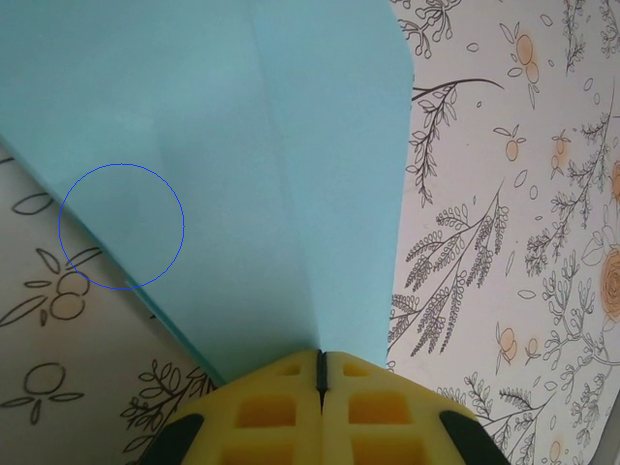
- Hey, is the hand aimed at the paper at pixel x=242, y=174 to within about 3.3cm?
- No.
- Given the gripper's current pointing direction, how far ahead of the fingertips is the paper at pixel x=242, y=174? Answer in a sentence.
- Only counting the approach direction, the paper at pixel x=242, y=174 is forward of the fingertip plane by 0.7cm.
